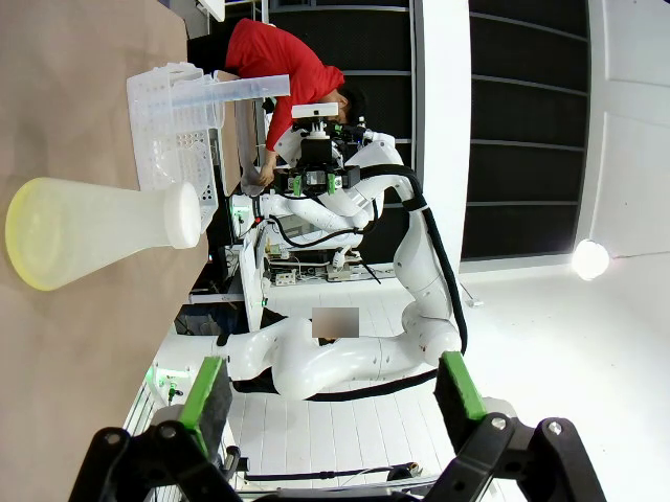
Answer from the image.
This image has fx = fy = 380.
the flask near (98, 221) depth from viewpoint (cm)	25.7
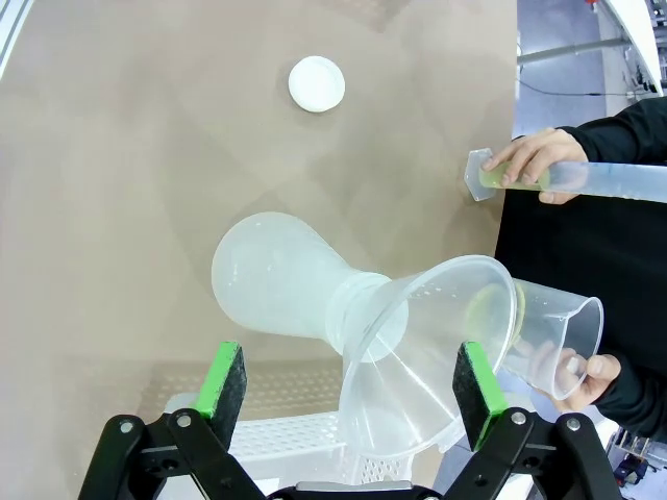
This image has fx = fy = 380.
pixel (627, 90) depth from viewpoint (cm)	284.9
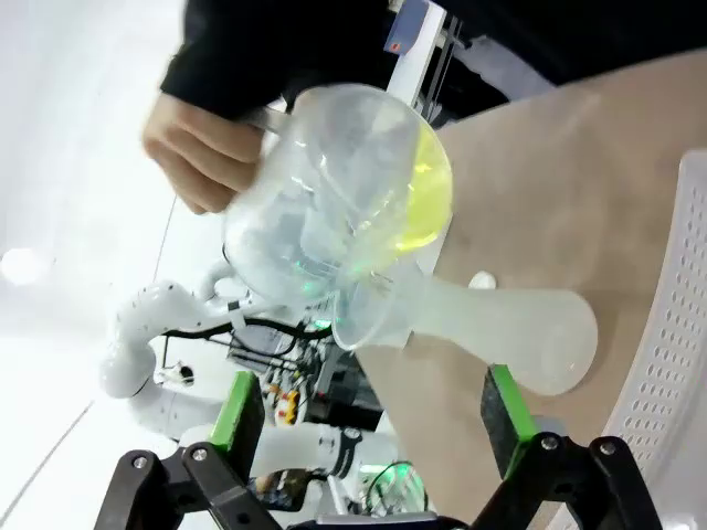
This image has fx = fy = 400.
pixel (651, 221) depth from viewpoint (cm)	28.3
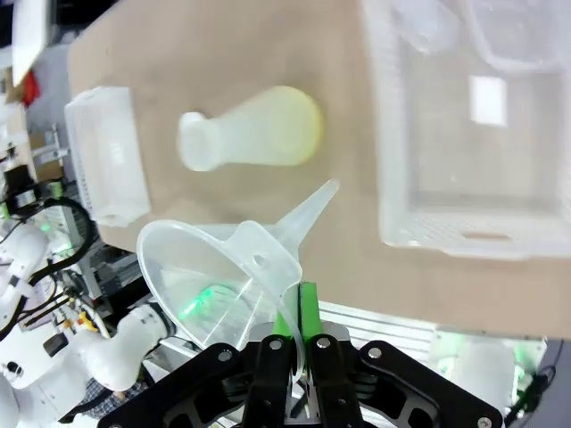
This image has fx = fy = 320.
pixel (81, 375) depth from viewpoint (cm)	60.5
